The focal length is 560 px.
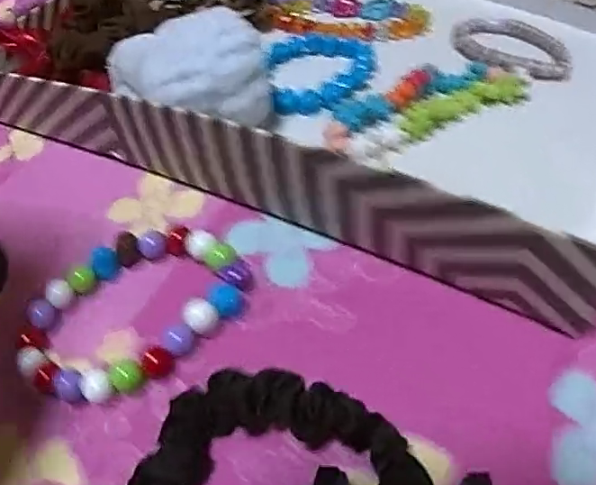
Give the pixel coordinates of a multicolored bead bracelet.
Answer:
(132, 315)

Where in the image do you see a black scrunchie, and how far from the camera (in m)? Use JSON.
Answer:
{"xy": [266, 450], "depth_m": 0.132}

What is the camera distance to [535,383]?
0.443ft

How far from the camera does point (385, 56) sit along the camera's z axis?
0.856ft

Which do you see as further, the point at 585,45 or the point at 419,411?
the point at 585,45

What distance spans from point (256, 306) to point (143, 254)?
0.045 metres

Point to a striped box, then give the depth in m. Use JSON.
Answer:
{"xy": [383, 215], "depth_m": 0.154}

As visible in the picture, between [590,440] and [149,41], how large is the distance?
0.218m

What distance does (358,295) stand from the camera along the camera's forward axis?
0.163 metres

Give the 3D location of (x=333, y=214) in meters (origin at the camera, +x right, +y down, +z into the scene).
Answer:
(0.011, -0.009, 0.167)

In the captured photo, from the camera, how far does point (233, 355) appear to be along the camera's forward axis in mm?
153

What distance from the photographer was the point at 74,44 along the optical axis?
25.4 cm

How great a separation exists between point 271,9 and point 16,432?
242mm

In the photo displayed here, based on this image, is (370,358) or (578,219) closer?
(370,358)

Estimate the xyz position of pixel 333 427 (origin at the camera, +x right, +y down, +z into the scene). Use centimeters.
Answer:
(0.8, 4.5, 12.9)

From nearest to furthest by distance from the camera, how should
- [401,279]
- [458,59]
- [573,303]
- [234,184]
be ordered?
[573,303] < [401,279] < [234,184] < [458,59]

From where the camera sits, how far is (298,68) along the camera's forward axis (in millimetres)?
258

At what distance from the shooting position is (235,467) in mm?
130

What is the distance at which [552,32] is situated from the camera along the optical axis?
0.278m

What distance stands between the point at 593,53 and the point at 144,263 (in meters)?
0.250
